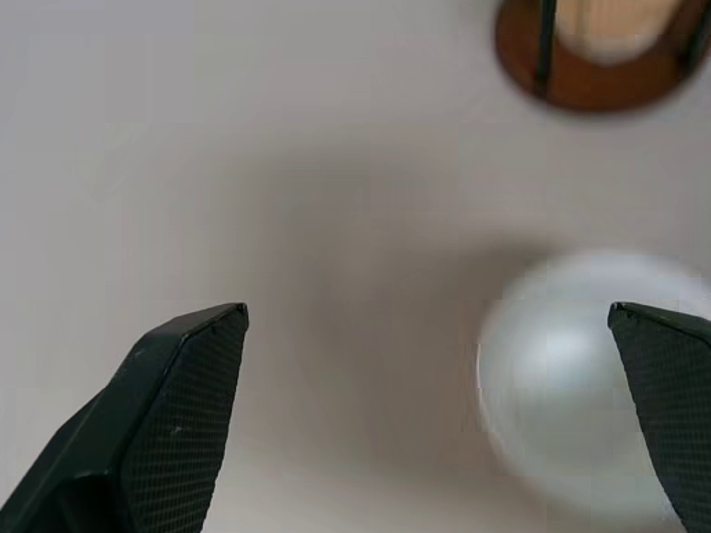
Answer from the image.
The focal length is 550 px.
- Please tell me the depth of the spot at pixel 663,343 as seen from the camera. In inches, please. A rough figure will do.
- That's 3 in.
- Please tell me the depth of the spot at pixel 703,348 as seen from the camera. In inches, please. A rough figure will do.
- That's 3 in.
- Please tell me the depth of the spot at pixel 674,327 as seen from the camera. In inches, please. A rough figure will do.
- That's 3 in.
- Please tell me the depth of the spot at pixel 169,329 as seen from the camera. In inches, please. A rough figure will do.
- That's 3 in.
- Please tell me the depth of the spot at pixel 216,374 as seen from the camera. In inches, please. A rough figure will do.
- That's 3 in.
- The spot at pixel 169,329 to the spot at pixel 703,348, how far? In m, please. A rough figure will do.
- Estimated: 0.08 m.
